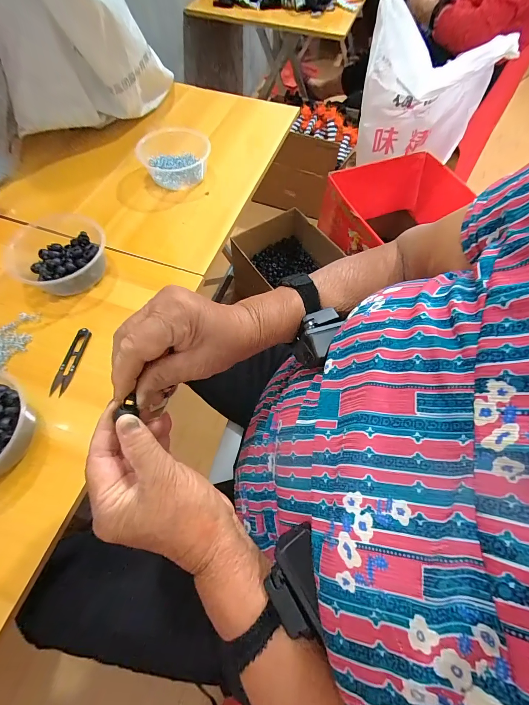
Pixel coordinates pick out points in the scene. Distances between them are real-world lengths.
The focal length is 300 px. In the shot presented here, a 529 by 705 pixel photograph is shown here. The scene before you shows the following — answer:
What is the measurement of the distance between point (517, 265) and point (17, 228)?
0.728 m

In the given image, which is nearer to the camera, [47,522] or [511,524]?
[511,524]

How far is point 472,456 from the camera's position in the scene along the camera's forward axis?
14.2cm

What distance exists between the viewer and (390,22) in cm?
73.6

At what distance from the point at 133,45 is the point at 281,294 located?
0.670m

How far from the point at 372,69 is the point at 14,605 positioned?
1.242 m

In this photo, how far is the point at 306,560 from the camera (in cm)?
19.6

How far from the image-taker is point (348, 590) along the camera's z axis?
0.523 ft

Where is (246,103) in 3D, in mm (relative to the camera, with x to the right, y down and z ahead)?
(-49, -661, 794)

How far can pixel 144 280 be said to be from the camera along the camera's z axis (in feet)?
1.657

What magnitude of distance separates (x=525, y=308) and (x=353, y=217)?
78.9cm

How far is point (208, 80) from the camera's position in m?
1.491

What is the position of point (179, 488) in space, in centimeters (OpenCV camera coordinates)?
(-5.8, 9.2, 20.2)

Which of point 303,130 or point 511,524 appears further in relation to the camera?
point 303,130

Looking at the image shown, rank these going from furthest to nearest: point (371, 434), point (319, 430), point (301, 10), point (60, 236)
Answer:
1. point (301, 10)
2. point (60, 236)
3. point (319, 430)
4. point (371, 434)

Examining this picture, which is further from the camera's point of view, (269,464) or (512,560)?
(269,464)

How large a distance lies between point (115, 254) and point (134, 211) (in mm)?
120

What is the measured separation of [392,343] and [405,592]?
0.437 ft

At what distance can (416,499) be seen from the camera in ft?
0.510

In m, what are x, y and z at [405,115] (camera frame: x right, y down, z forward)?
(0.412, -0.694, 0.873)

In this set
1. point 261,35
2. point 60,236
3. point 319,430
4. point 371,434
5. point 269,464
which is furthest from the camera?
point 261,35

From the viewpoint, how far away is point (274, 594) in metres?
0.194

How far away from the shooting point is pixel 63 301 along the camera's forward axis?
0.478 m
